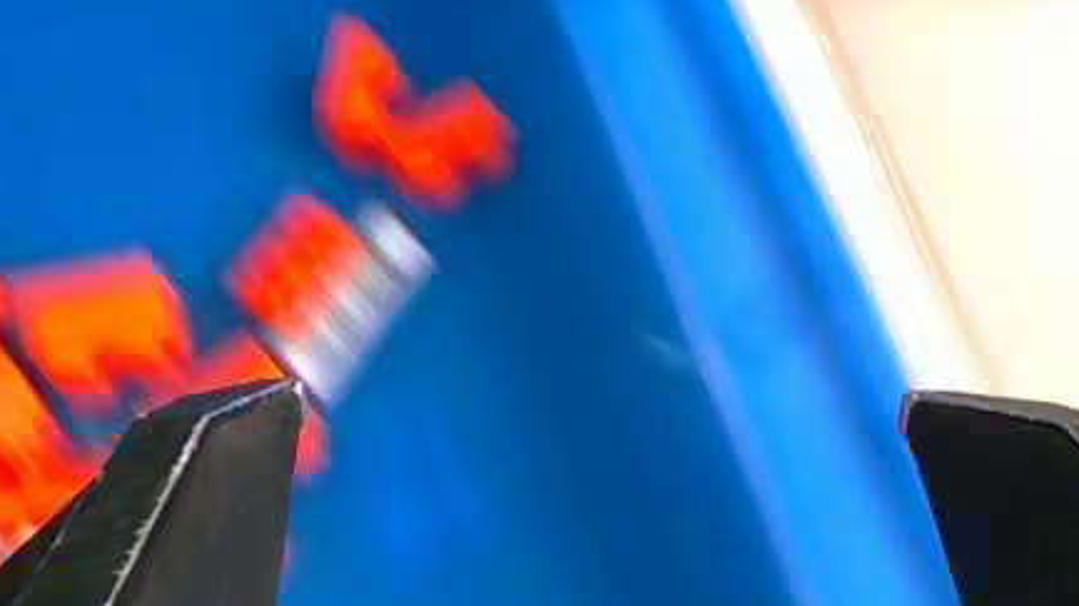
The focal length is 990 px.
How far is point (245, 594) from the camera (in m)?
0.081
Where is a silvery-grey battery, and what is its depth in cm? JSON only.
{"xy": [392, 270], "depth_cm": 24.4}
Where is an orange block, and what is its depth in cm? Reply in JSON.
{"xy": [105, 325], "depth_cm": 21.8}
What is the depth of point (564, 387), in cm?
23.9
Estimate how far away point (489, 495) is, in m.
0.227
